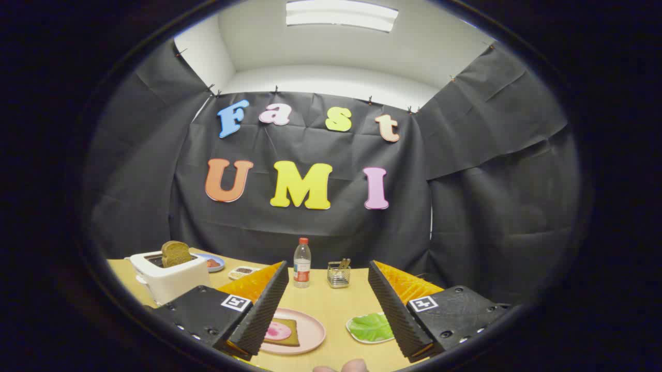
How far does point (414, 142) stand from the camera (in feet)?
3.800

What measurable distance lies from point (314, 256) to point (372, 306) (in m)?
0.570

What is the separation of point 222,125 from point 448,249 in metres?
1.805

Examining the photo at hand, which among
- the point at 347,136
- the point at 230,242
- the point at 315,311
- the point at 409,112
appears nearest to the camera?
the point at 315,311

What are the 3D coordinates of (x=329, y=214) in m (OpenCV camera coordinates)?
(-0.037, 0.172, 0.973)

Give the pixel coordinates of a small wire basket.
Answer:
(339, 275)

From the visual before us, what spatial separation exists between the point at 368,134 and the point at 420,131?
0.482 metres

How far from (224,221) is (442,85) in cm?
283.4

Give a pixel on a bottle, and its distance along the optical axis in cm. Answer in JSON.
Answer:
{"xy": [302, 268], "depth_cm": 51.0}

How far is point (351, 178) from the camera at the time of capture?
1.060m

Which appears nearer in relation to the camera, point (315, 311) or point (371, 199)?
point (315, 311)

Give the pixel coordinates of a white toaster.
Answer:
(168, 279)

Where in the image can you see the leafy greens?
(372,325)

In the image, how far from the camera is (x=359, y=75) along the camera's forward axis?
140.2 cm

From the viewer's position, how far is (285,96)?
1.110 meters

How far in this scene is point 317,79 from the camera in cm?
128.3

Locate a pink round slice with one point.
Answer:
(278,329)

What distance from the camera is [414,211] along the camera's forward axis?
1.018 meters

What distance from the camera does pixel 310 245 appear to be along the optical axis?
0.896 m

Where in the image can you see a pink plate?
(310, 333)

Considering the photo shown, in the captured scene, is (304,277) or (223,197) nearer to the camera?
(304,277)

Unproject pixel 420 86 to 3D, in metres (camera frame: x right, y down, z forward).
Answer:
(1.073, -1.485, 1.499)

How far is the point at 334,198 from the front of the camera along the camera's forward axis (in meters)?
1.006
